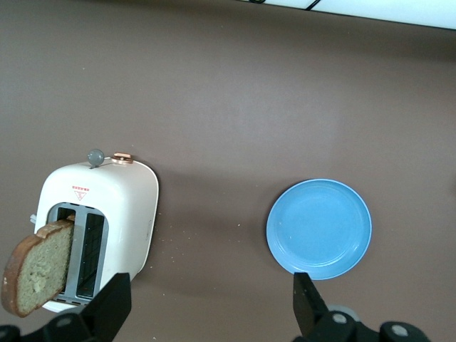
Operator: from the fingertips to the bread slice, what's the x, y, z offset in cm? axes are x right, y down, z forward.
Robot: (-22.9, 5.4, 17.5)
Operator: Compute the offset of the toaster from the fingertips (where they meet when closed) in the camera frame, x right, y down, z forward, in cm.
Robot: (-15.4, -3.7, 21.1)
